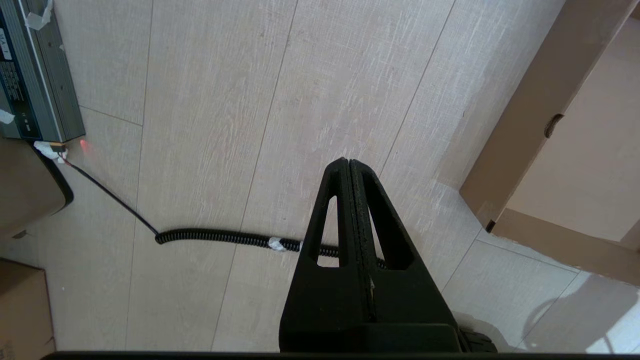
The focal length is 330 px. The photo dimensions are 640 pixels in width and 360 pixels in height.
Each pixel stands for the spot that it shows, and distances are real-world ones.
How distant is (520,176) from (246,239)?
1.463 feet

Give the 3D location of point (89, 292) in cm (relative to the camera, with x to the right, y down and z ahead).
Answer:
(-51.6, 24.4, 72.1)

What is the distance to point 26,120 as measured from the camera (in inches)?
20.00

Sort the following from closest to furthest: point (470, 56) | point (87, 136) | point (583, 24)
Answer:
point (583, 24)
point (470, 56)
point (87, 136)

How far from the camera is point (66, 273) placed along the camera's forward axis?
2.312 feet

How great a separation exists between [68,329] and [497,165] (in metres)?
0.989

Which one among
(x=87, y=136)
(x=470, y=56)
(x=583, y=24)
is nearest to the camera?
(x=583, y=24)

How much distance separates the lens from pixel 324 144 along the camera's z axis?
0.528 meters

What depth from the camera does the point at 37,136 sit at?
51.9cm

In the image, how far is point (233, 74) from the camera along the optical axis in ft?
1.637

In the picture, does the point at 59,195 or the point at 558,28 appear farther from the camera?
the point at 59,195

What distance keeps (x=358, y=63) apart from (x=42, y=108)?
0.488 metres

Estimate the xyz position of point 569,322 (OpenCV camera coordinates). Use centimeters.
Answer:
(48.4, 27.0, 62.0)

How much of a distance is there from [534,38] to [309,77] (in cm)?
31.5

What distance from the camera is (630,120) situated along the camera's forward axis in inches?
18.25

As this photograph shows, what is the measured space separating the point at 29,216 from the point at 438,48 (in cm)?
70.8

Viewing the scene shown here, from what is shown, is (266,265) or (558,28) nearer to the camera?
(558,28)

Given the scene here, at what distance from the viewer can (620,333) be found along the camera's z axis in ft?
2.030

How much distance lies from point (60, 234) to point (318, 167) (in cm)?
56.0

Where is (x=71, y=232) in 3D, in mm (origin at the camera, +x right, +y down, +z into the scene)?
(-508, 101, 659)

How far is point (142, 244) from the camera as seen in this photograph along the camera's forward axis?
0.650 meters

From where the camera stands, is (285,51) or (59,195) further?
(59,195)

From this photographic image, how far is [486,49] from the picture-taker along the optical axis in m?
0.451
